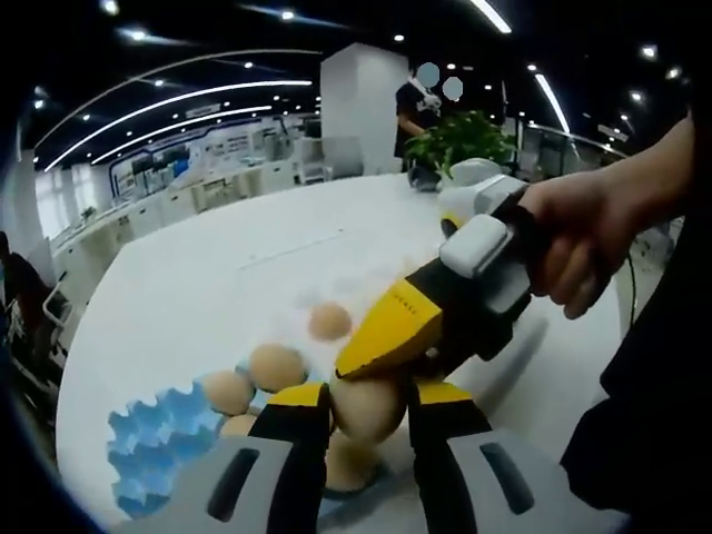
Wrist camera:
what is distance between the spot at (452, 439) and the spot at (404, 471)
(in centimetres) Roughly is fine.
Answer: 8
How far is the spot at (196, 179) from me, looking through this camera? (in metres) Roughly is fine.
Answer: 1.97
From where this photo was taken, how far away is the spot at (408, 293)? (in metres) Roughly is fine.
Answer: 0.10
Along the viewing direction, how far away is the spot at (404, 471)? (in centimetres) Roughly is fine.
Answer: 11
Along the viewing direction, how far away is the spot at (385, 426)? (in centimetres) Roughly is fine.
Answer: 9
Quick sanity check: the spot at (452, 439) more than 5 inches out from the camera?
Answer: No.
